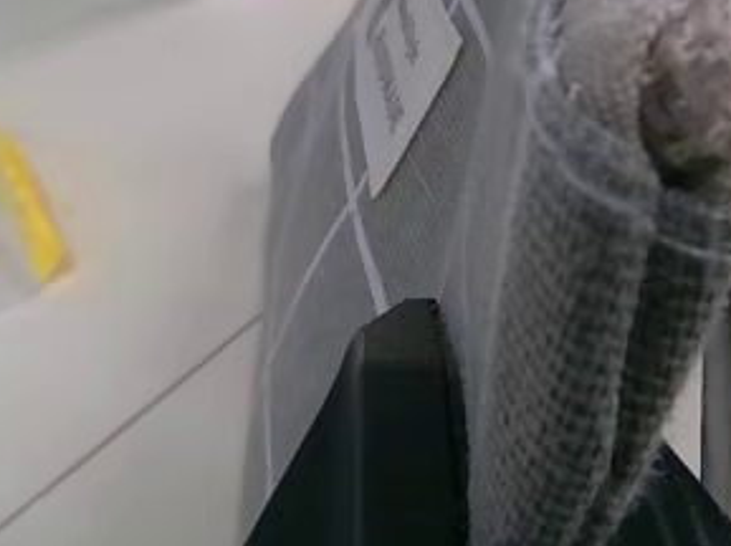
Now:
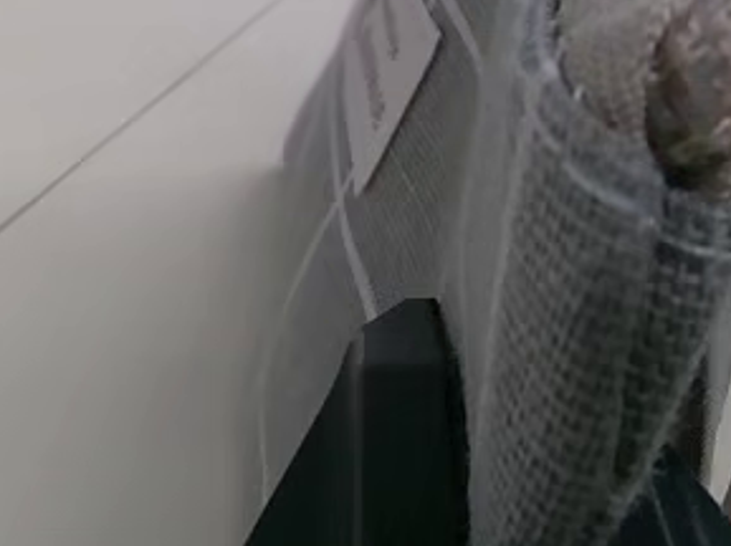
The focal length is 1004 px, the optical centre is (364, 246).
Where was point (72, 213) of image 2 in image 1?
hidden
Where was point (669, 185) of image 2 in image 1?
on the gripper
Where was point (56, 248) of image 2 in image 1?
hidden
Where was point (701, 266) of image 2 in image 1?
on the gripper
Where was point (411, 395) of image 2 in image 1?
on the gripper
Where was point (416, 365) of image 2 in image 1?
on the gripper
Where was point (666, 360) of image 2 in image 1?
on the gripper
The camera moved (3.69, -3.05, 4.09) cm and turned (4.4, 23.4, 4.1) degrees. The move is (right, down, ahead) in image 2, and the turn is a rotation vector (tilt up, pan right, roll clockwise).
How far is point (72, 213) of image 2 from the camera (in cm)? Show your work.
Match in image 1: hidden, so can't triangulate
Depth by eye ≈ 26.1 cm
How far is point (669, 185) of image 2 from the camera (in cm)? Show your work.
Match in image 1: it moves with the camera, so can't triangulate
Depth by eye ≈ 5.8 cm
